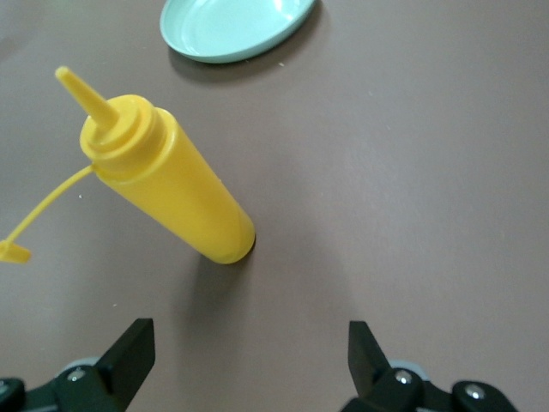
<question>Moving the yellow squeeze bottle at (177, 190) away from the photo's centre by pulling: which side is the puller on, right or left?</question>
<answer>left</answer>
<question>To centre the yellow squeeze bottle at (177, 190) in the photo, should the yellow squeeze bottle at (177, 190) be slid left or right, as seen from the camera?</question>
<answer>right</answer>
